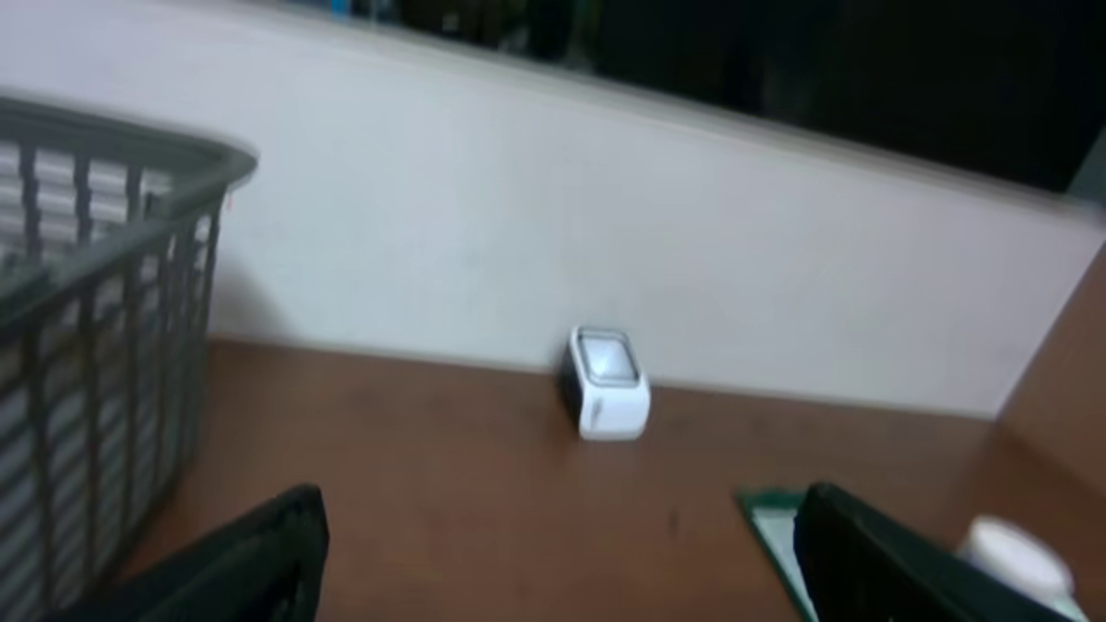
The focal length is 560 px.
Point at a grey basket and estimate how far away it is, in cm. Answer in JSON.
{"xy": [104, 329], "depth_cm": 28.0}
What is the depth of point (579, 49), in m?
0.668
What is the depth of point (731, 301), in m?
0.792
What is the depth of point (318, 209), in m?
0.639
